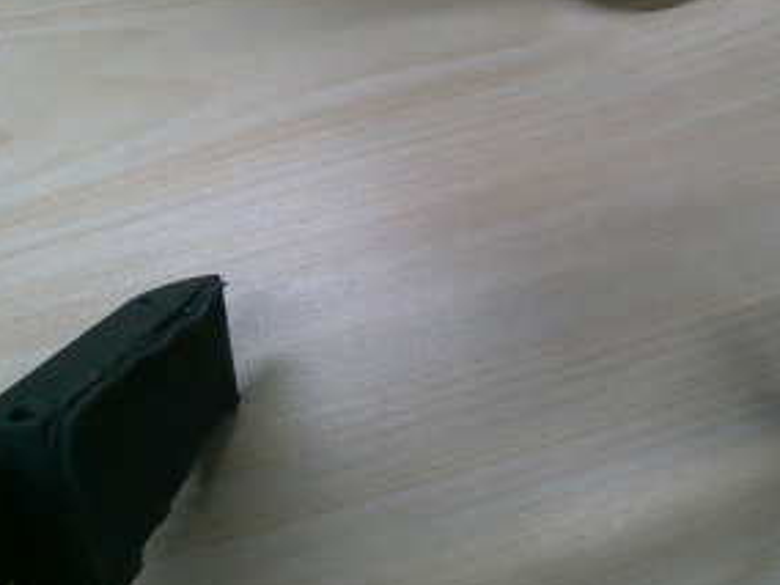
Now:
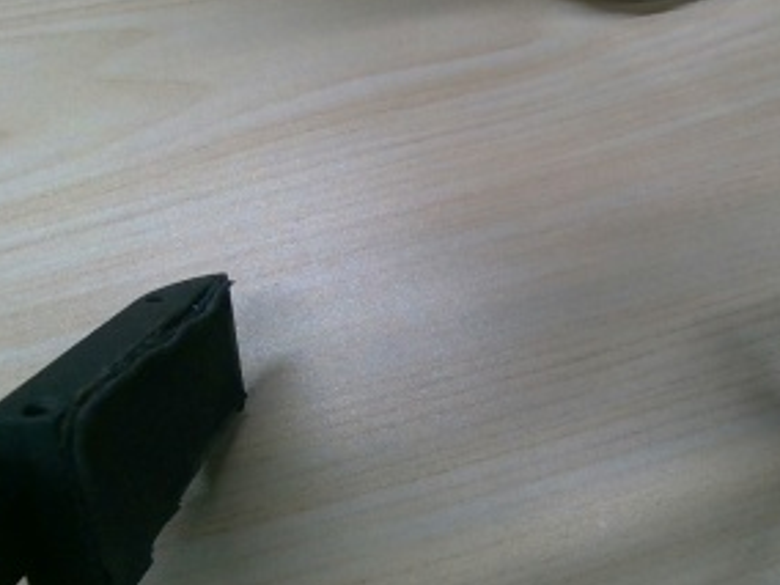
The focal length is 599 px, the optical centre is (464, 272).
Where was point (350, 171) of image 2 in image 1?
[356, 171]
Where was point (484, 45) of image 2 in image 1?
[489, 43]
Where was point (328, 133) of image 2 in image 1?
[333, 133]
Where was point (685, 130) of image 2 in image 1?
[692, 127]
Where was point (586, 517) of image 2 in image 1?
[600, 518]
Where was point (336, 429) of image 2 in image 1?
[347, 432]
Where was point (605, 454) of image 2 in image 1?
[618, 454]
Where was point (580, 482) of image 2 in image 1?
[594, 482]
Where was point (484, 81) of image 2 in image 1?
[490, 79]
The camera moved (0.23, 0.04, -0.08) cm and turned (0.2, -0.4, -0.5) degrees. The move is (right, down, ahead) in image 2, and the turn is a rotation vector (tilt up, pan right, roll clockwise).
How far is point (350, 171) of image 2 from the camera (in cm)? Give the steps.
Match in image 1: (356, 171)
Lens distortion: small
With the camera's turn undone = (356, 171) rotated by (-0.2, 0.4, 0.5) degrees = (361, 172)
Parallax in x = 361 - 350 = 11 px
Pixels from centre = 361 - 464 = -103 px
Depth = (focal length * move right - pixels from centre * move ahead) / parallax = (599 * 0.23 - (-103) * (-0.08)) / 11 = (137.77 - 8.24) / 11 = 129.53 / 11 = 11.8 cm
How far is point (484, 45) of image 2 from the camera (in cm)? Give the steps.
Match in image 1: (489, 43)
Lens distortion: small
With the camera's turn undone = (489, 43) rotated by (-0.2, 0.4, 0.5) degrees = (495, 46)
Parallax in x = 495 - 484 = 11 px
Pixels from centre = 495 - 464 = 31 px
Depth = (focal length * move right - pixels from centre * move ahead) / parallax = (599 * 0.23 - 31 * (-0.08)) / 11 = (137.77 - (-2.48)) / 11 = 140.25 / 11 = 12.8 cm
